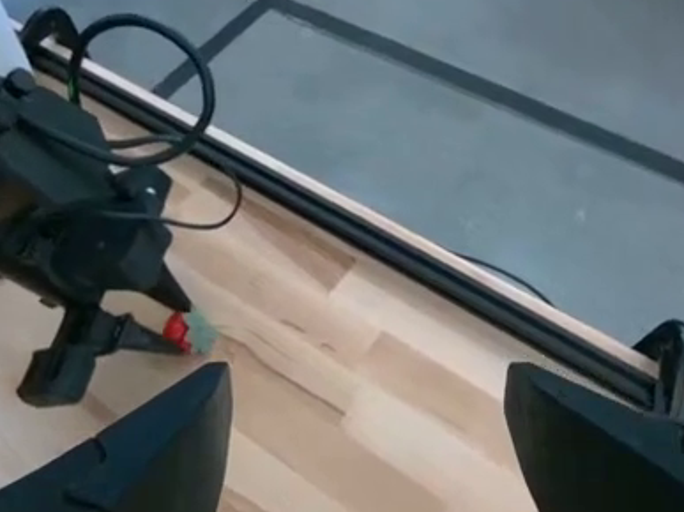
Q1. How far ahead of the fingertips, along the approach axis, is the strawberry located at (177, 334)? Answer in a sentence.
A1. Along the tool axis, the strawberry located at (177, 334) sits beyond the tool tip by 0.310 meters.

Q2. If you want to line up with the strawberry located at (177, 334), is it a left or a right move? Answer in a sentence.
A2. To center on the strawberry located at (177, 334), the arm must translate left.

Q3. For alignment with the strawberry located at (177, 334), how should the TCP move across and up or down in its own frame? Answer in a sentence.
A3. The alignment correction needed for the strawberry located at (177, 334) in the gripper frame is 0.129 meters to the left and 0.133 meters down.

